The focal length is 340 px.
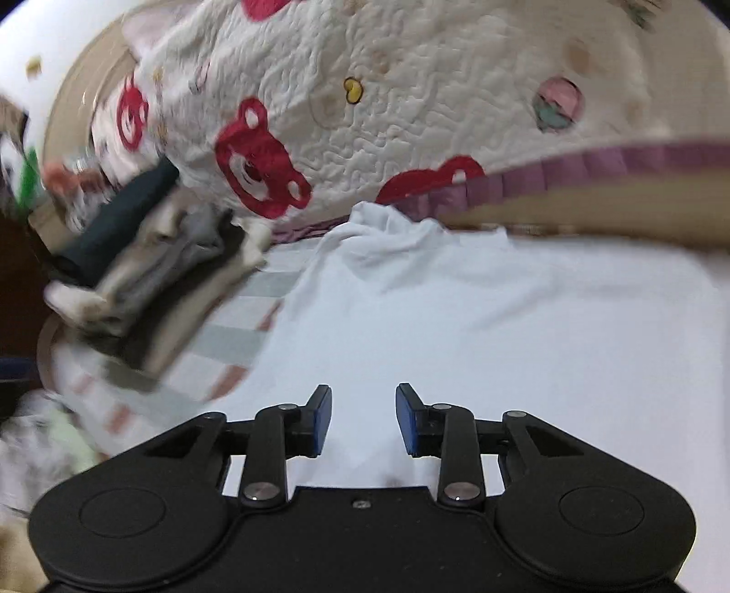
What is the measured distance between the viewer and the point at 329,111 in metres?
0.46

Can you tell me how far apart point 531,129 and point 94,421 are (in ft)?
2.72

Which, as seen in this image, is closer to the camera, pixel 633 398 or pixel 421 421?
pixel 421 421

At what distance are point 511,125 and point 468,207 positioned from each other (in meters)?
0.15

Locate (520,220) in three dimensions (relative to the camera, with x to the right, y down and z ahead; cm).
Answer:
(24.0, -14.6, 46.0)

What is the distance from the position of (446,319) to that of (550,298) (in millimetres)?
124

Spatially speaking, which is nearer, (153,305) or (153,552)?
(153,552)

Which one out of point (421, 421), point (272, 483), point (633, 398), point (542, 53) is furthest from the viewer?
point (542, 53)

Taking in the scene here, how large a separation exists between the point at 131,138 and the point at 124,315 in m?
0.67

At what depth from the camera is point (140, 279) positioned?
43.1 cm

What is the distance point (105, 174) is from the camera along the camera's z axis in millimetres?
753

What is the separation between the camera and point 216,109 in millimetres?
537

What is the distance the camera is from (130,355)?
1.390 feet

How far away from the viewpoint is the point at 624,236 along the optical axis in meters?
0.36

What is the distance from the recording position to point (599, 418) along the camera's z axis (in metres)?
0.23

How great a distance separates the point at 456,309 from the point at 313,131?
0.37 metres

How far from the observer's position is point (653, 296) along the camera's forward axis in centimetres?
28.5

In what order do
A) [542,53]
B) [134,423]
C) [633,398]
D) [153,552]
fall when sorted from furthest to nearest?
[134,423] > [542,53] > [633,398] > [153,552]

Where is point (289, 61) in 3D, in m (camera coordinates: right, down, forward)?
(-0.110, -0.399, 0.415)

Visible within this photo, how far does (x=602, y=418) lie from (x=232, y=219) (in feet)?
2.08

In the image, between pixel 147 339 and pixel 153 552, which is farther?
pixel 147 339

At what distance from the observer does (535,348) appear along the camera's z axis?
0.990ft

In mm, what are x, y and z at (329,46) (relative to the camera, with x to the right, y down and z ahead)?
(-45, -391, 377)
